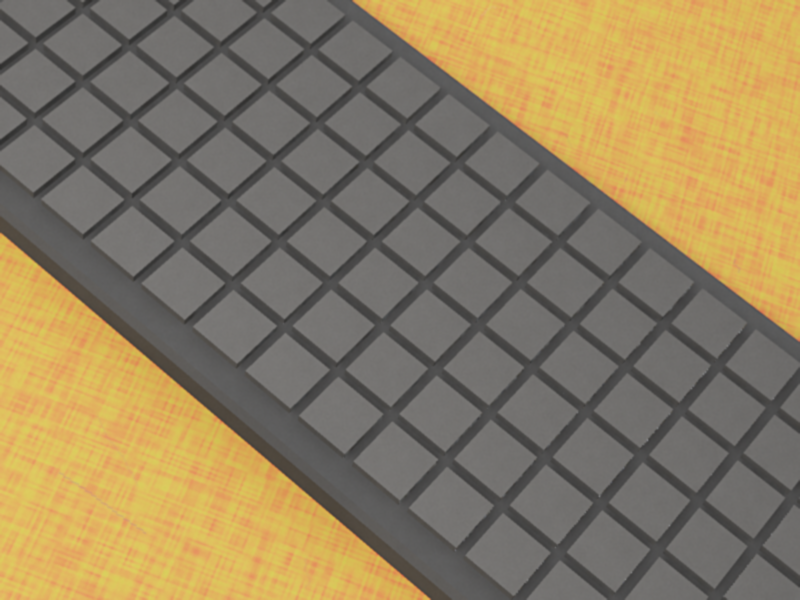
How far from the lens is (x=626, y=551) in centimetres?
43.9

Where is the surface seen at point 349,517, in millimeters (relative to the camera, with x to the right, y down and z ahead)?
(-13, 57, 440)

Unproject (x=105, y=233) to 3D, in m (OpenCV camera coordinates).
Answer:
(-0.081, -0.018, 0.462)

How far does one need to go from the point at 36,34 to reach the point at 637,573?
0.230m

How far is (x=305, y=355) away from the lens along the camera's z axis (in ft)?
1.486

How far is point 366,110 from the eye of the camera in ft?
1.628

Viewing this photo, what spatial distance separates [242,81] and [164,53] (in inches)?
0.96

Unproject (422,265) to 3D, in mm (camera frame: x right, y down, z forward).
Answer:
(6, -10, 473)

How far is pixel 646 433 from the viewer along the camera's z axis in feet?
1.500

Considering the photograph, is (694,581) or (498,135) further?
(498,135)

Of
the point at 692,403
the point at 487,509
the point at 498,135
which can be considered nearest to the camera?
the point at 487,509

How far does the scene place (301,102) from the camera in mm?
494

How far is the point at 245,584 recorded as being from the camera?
17.19 inches

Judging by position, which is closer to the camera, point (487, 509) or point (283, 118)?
point (487, 509)

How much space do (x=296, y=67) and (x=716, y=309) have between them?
143 millimetres

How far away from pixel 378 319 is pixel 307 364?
2.5 centimetres

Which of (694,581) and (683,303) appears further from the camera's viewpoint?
(683,303)

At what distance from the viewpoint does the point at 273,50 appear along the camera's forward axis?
50.2 cm

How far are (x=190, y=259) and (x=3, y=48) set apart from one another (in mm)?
88

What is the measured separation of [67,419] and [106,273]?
0.041 metres

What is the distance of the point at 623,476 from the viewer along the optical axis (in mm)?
453

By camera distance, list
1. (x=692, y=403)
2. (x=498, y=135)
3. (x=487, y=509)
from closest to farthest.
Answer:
(x=487, y=509) < (x=692, y=403) < (x=498, y=135)

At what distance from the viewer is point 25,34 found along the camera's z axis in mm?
494
